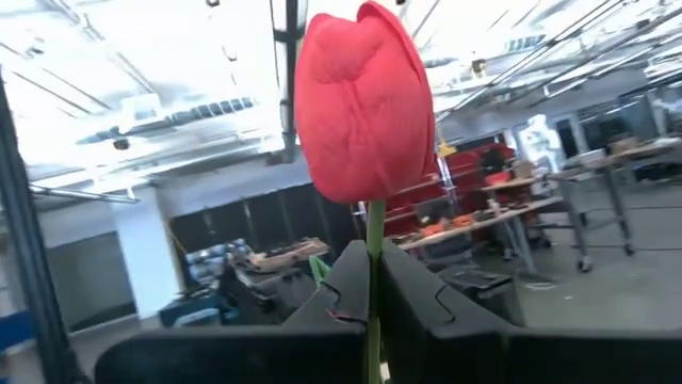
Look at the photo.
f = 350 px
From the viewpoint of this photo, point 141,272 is 446.5 centimetres away.
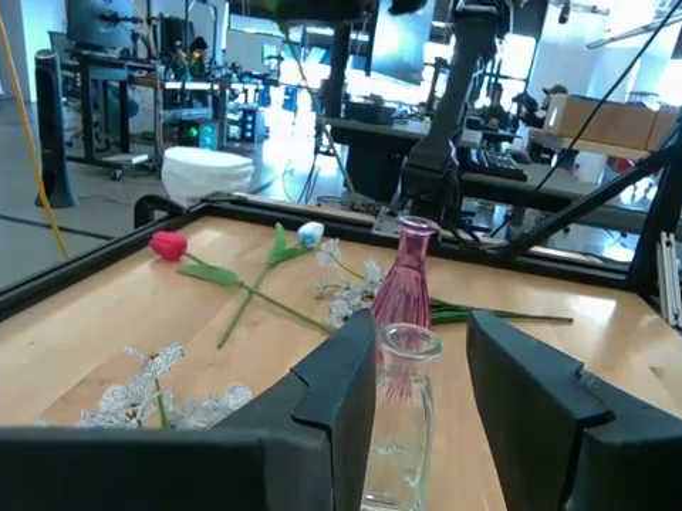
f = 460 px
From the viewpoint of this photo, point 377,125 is 138.1 centimetres away.
